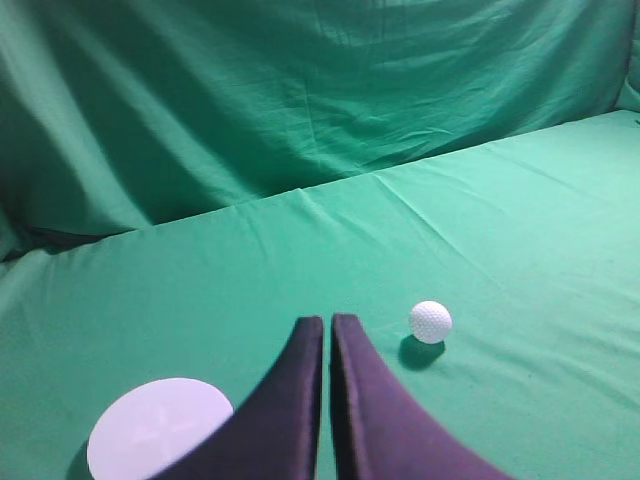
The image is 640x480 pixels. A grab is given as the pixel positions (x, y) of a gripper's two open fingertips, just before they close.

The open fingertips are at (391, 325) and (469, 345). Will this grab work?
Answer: Yes

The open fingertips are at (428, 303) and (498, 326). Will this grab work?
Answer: No

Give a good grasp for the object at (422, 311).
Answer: [[398, 319], [467, 345]]

